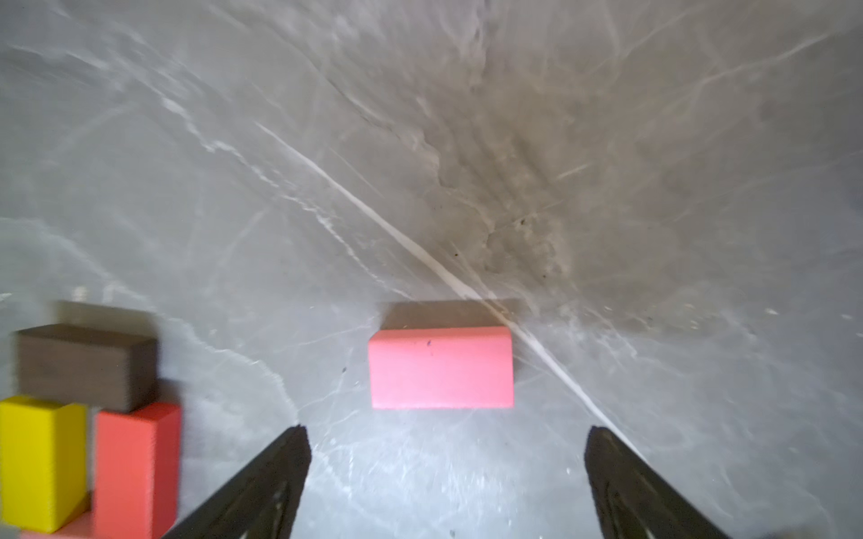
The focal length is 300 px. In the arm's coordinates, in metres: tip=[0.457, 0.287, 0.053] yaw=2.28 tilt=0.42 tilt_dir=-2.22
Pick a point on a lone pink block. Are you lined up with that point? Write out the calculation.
Lone pink block: pixel (441, 368)
Spot straight below the gripper: (449, 399)
Offset right in the picture ≈ -0.004 m
Offset up in the picture ≈ 0.011 m
Picture right, in the arm's axes = (cos(yaw), sin(yaw)) = (cos(2.28), sin(2.28)) = (-0.651, 0.759)
Picture up, in the arm's axes = (-sin(yaw), cos(yaw)) = (-0.759, -0.651)
Move = offset right × picture right + offset up × picture up = -0.004 × (-0.651, 0.759) + 0.011 × (-0.759, -0.651) = (-0.006, -0.010) m
Target = tip + move = (0.457, 0.287) + (-0.006, -0.010) = (0.451, 0.277) m
Length of the move = √((-0.006)² + (-0.010)²) = 0.012 m
Lined up (within 0.02 m)? 0.012 < 0.02, so yes
